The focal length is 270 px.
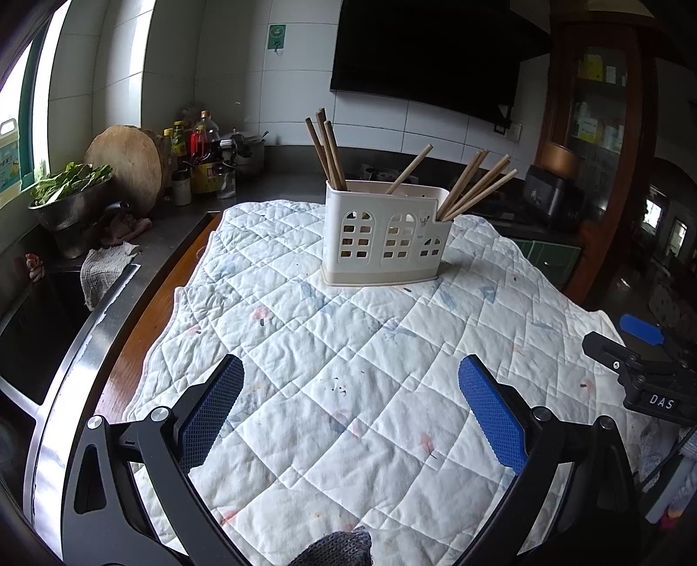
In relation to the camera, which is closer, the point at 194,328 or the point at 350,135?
the point at 194,328

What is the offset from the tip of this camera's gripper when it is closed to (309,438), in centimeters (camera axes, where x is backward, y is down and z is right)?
(-7.6, 10.4, -3.6)

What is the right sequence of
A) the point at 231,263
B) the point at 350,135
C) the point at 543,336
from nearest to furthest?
1. the point at 543,336
2. the point at 231,263
3. the point at 350,135

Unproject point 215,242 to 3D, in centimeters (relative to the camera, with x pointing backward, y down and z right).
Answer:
(-47.1, -7.5, -26.4)

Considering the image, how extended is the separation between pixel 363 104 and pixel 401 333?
3.542 feet

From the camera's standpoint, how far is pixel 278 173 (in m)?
1.067

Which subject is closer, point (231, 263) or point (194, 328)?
point (194, 328)

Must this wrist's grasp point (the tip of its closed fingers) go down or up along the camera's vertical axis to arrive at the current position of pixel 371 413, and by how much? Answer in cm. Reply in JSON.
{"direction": "down", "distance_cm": 9.1}

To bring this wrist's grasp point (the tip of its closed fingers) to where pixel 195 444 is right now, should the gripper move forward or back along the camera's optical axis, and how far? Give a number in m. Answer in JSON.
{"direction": "back", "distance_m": 0.069}

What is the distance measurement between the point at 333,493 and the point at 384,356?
0.163 m

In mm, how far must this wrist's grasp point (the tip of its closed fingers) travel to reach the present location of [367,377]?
153

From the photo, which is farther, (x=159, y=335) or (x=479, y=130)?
(x=479, y=130)

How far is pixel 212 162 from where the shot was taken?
2.335 feet

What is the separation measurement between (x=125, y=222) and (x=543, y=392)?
3.015 ft

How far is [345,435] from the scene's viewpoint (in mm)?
213

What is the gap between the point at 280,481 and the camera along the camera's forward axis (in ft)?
0.554

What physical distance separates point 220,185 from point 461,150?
3.672 ft

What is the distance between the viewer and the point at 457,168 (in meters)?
1.192

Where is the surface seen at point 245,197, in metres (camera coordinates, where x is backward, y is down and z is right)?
(-0.779, -0.269, -0.338)

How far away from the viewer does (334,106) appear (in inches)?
39.03

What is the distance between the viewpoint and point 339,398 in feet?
0.802

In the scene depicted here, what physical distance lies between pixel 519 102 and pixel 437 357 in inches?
59.34

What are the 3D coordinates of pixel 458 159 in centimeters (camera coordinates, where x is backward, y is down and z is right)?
(-119.0, -62.2, 54.4)

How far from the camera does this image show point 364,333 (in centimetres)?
32.3

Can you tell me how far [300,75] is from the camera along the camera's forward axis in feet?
2.897

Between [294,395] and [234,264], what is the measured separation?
0.265m

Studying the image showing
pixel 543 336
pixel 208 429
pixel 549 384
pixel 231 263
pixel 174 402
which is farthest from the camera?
pixel 231 263
